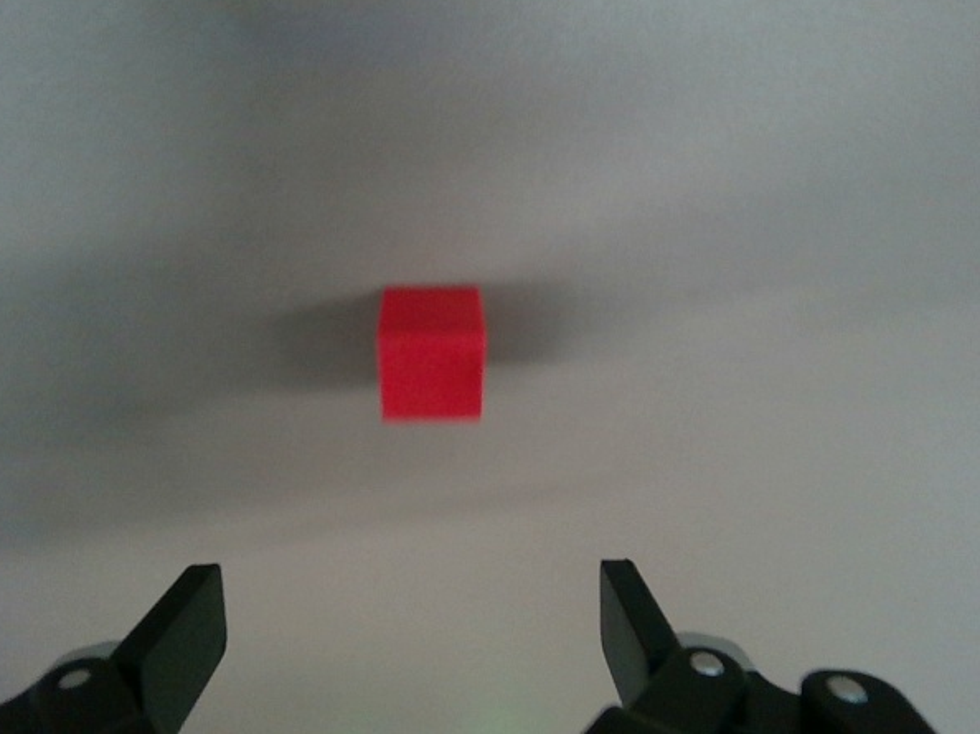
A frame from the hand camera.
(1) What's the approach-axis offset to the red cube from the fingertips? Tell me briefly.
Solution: 2.3 inches ahead.
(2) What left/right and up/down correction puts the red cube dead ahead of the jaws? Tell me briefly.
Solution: Go 0.1 inches right and 2.3 inches up.
